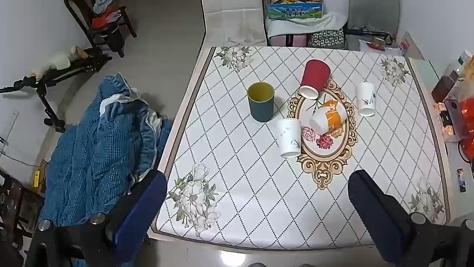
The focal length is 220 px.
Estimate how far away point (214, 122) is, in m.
0.66
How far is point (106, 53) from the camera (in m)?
2.16
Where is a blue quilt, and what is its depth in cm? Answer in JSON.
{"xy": [101, 155], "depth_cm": 84.0}
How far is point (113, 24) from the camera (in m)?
1.84
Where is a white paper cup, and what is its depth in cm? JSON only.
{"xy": [287, 127], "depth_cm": 56.3}
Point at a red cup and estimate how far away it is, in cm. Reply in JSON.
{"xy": [316, 75], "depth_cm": 66.2}
